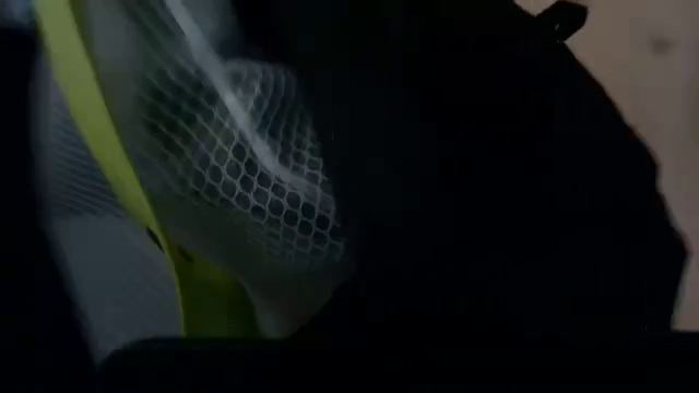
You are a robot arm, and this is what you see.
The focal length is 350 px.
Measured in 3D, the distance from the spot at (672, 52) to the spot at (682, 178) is 7.3 cm.
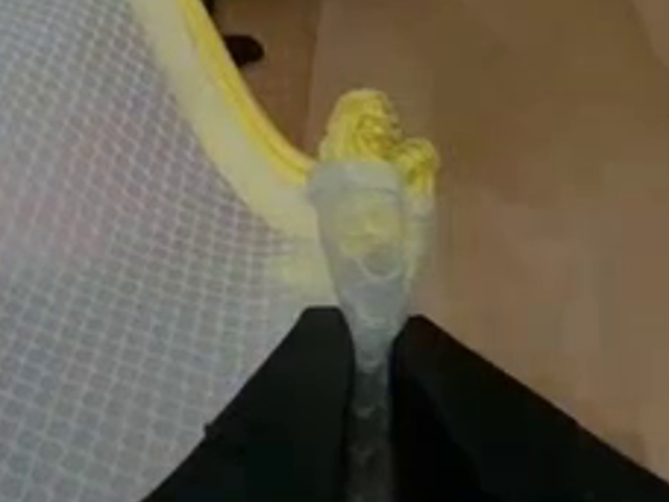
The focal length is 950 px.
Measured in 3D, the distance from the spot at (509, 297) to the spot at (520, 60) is 13.3 cm.
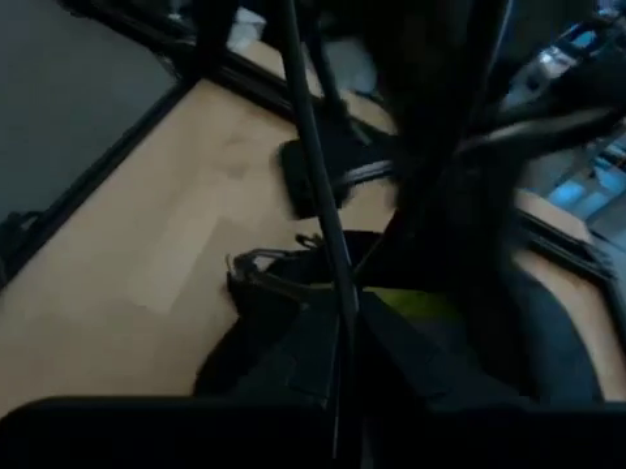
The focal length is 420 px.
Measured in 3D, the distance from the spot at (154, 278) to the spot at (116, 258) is 3.7 cm.
